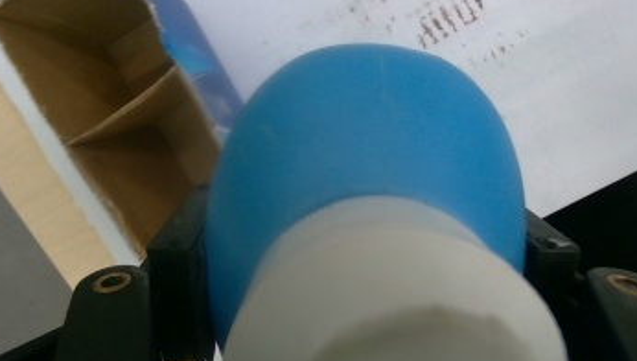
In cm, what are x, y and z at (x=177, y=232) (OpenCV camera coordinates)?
(-3.3, 1.2, 9.2)

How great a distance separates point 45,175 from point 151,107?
24.2 centimetres

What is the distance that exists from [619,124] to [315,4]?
0.34 m

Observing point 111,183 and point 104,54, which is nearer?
point 111,183

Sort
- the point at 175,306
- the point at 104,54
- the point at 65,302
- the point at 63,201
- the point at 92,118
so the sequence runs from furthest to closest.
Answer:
1. the point at 65,302
2. the point at 63,201
3. the point at 104,54
4. the point at 92,118
5. the point at 175,306

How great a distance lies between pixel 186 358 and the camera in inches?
3.54

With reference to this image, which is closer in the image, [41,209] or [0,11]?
[0,11]

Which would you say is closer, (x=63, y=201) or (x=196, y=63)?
(x=196, y=63)

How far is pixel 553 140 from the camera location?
0.43 m

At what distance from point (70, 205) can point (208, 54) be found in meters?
0.26

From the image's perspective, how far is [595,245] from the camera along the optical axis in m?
0.52

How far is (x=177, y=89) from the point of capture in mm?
318

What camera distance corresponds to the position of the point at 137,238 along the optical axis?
29.2cm

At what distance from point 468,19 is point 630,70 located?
0.17 m

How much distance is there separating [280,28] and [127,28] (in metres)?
0.15

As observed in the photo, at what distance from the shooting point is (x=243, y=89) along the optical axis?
420 mm

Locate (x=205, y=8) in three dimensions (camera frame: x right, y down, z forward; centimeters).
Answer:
(-11.7, -17.7, 40.4)

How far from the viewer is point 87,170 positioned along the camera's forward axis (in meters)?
0.27

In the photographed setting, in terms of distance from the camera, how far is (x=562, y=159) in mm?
434

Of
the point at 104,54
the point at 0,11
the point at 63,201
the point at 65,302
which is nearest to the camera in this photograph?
the point at 0,11

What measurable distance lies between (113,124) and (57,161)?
0.756 ft

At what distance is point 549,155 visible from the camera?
433 millimetres

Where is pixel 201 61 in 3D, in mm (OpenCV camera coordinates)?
(-96, -98, 323)
